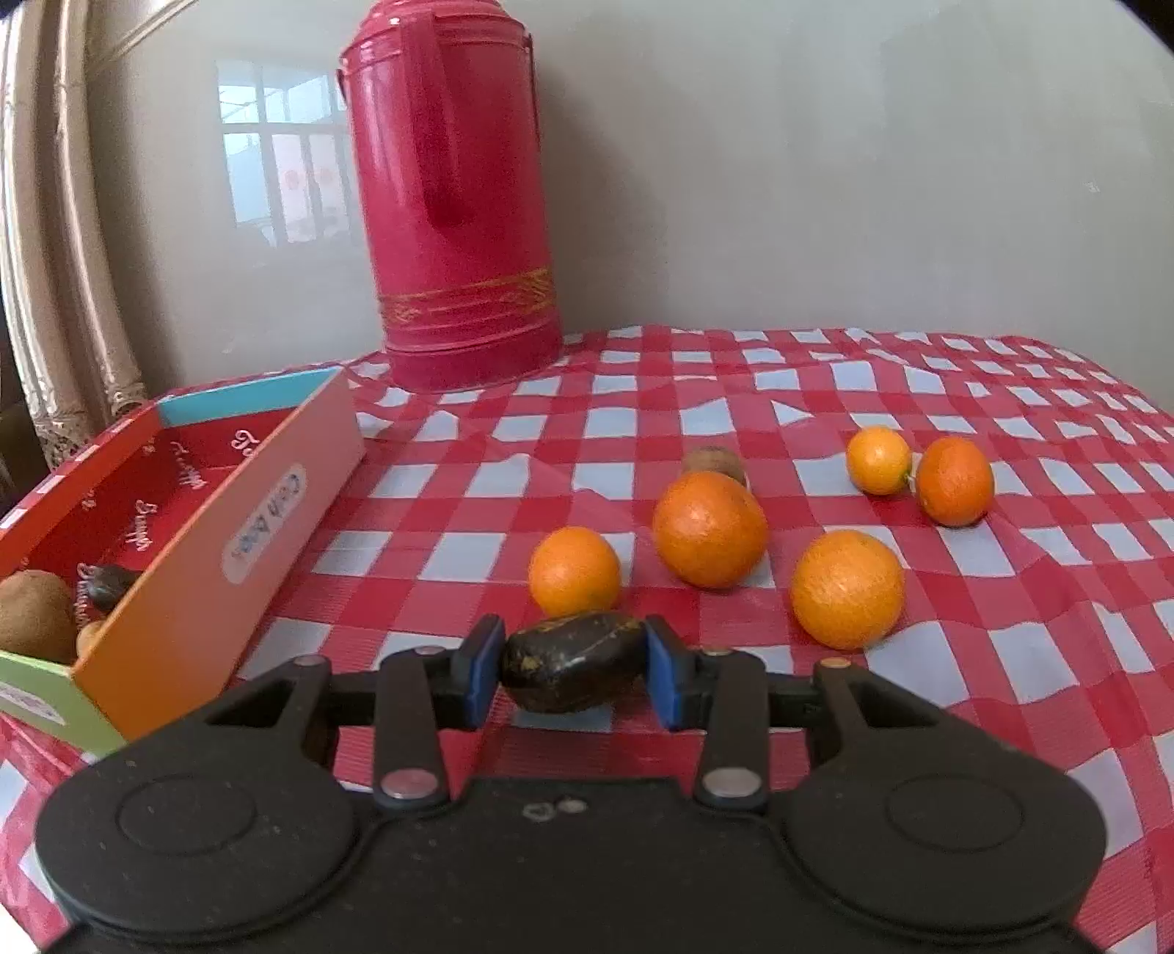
Question: To centre the box located at column 226, row 531 in the photo, should the box located at column 226, row 531 be slid right or left, as seen from the camera? Format: JSON
Answer: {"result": "right"}

Question: A laser rangefinder at the camera fires one pulse that strikes both the orange located at column 706, row 521 and the dark fruit located at column 572, row 664. Does the reflection off the orange located at column 706, row 521 come back later? Format: JSON
Answer: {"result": "yes"}

